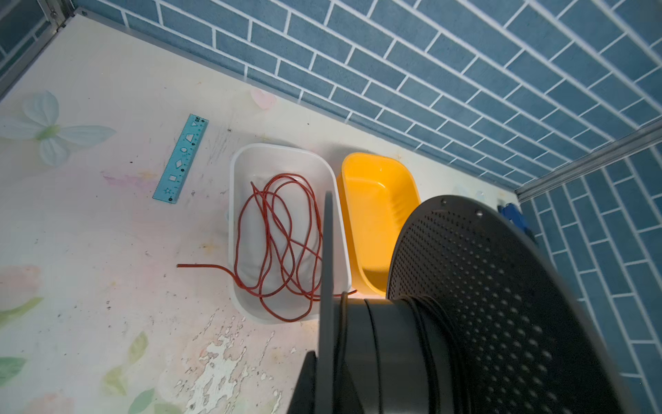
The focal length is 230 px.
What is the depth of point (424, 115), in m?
0.556
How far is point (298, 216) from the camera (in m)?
0.408
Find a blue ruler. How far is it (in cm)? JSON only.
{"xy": [168, 188], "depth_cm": 34.6}
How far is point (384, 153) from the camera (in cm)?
55.8
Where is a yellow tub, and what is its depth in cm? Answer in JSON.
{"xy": [378, 191], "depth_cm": 49.9}
